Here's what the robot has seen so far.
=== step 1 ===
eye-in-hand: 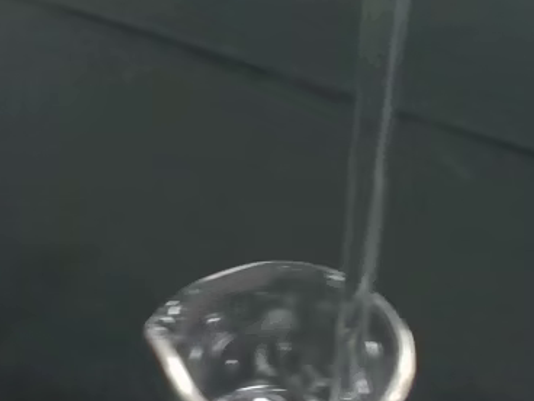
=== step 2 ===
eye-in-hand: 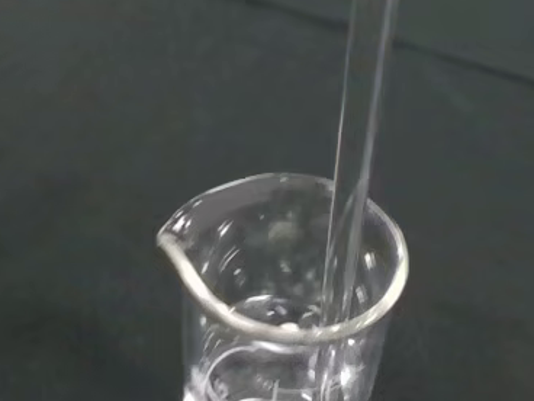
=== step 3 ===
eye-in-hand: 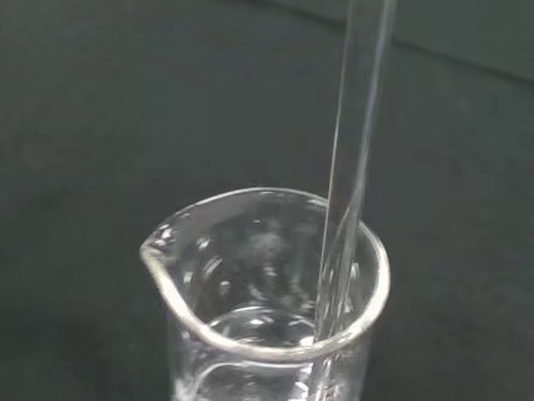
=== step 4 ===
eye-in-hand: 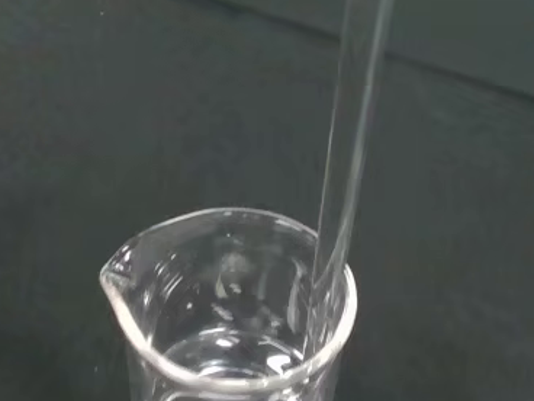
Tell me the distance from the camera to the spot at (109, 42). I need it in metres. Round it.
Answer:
0.51 m from the camera.
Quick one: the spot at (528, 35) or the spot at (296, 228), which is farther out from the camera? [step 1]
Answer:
The spot at (528, 35) lies farther out.
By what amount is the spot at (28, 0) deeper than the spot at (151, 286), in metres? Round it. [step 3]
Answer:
0.16 m behind.
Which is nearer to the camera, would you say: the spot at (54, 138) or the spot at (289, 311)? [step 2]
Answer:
That's the spot at (289, 311).
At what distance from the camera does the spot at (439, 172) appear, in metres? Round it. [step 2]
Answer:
0.45 m.
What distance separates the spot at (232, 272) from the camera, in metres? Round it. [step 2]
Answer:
About 0.30 m from the camera.
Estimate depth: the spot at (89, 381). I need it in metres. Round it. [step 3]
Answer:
Roughly 0.35 m.
